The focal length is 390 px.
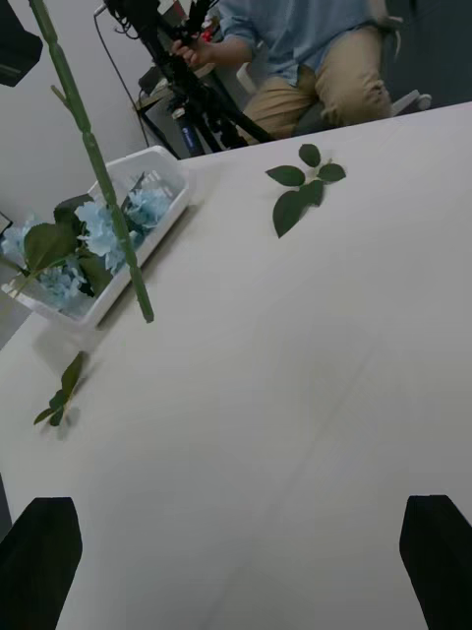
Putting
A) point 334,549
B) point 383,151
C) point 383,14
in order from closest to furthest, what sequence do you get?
point 334,549 → point 383,151 → point 383,14

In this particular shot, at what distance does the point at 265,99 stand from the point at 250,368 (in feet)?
4.74

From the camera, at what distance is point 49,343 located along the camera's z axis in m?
0.79

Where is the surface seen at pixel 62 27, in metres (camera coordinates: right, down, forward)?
(-0.877, -1.506, 1.989)

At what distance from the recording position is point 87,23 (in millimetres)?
2044

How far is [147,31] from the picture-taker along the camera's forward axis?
0.98m

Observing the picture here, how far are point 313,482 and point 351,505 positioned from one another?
0.03 metres

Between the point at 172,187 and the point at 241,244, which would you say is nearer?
the point at 241,244

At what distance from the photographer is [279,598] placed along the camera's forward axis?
26.2 centimetres

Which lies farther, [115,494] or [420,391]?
[115,494]

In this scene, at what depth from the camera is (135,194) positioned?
70.5cm

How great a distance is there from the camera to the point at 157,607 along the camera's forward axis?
1.020ft

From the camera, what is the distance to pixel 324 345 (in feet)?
1.20

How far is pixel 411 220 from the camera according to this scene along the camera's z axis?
394 millimetres

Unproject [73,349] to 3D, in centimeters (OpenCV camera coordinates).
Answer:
(-28.7, 6.1, 70.1)

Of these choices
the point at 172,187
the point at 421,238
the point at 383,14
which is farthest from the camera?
the point at 383,14

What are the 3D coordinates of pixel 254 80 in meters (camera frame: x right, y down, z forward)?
(0.096, -0.982, 1.594)

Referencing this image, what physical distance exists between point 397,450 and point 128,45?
264.7 centimetres

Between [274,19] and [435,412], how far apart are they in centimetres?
161.3

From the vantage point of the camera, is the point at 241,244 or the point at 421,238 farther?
the point at 241,244

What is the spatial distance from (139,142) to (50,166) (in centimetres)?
57.6

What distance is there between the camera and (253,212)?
23.69 inches

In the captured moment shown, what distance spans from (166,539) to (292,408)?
0.537 feet
